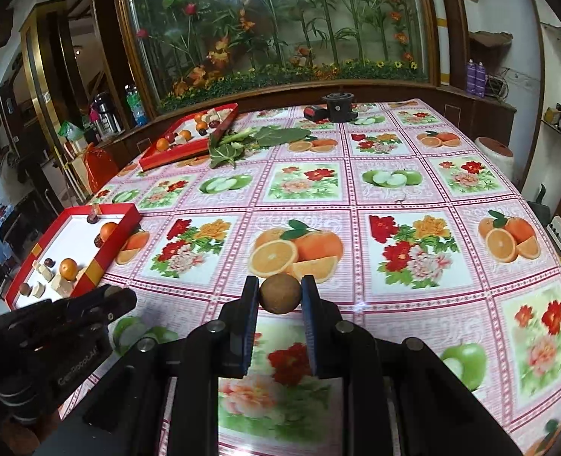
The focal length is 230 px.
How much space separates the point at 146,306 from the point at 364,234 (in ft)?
0.757

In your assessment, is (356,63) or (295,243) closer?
(295,243)

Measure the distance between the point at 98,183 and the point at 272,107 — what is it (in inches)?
47.73

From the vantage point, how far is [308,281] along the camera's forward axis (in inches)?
4.23

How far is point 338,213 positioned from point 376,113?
377 mm

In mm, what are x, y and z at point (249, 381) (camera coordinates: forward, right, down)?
(136, -21, 108)

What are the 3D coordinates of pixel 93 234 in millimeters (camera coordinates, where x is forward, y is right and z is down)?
(303, -321, 13)

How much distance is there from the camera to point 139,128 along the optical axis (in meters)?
1.237

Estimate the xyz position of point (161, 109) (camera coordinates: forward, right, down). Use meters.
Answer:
(1.263, -0.798, -0.791)

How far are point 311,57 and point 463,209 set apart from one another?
1.240 metres

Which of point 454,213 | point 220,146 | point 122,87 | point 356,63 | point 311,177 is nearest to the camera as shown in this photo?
point 454,213

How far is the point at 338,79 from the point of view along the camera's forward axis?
1.058 m

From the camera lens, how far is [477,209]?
0.650ft

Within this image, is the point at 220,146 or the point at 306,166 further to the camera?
the point at 220,146

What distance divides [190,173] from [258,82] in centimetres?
104.5

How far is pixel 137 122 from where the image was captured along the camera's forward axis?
1242 mm

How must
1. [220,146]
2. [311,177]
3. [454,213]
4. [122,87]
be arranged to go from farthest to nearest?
1. [122,87]
2. [220,146]
3. [311,177]
4. [454,213]

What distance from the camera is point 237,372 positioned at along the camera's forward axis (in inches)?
2.41

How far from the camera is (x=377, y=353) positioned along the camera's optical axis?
0.059 m

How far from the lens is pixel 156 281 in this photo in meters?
0.218

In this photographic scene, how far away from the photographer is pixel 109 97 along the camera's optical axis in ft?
4.090

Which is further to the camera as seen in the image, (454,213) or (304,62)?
(304,62)

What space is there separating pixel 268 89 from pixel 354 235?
117.7 centimetres
